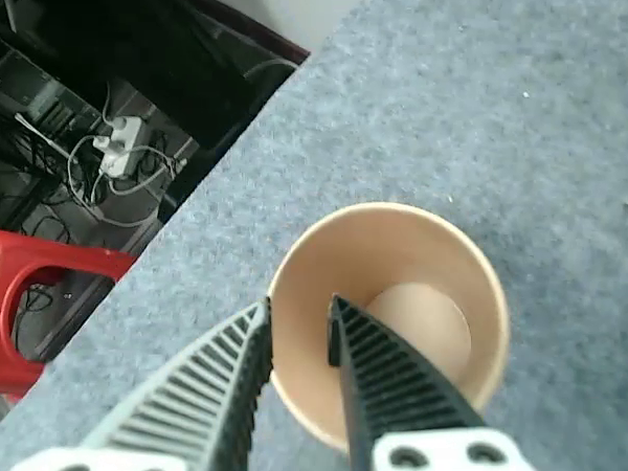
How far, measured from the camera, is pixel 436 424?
87 mm

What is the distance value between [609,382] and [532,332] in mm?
36

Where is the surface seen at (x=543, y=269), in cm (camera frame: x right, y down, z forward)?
(11.1, 1.6, 23.1)

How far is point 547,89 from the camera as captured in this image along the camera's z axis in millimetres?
262

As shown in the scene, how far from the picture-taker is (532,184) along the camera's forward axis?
0.250 metres

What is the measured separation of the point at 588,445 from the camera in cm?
20.4

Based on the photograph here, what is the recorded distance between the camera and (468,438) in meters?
0.077

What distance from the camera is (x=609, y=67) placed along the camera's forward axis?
25.1 cm

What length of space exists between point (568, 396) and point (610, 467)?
3.1 cm

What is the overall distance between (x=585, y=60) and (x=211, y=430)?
0.272 metres

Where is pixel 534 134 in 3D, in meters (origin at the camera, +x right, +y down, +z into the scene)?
(0.119, -0.054, 0.258)

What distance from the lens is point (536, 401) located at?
21.4cm

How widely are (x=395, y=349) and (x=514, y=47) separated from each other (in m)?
0.237

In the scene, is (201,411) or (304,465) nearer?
(201,411)

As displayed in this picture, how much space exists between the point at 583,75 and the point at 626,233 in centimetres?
9.2

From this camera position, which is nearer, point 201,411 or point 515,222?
point 201,411

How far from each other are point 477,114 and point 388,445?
0.777 feet

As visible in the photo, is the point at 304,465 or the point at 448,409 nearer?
the point at 448,409

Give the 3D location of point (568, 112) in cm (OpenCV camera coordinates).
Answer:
(13.5, -6.5, 25.4)

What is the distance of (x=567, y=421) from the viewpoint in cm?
20.9

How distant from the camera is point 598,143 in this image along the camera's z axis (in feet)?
0.792
